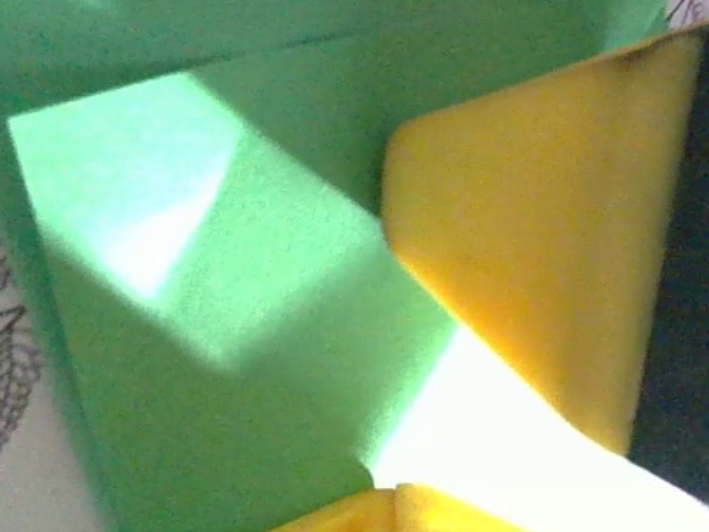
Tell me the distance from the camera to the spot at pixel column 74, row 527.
7.6 cm
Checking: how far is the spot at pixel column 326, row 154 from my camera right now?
7.9 cm
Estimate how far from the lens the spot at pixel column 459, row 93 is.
8.7 cm
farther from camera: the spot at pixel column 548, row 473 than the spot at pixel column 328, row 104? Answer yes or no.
Yes
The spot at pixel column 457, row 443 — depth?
10.5 cm
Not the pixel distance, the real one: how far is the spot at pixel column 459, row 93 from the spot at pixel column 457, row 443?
5.3 cm
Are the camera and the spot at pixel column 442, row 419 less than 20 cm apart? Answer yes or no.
Yes
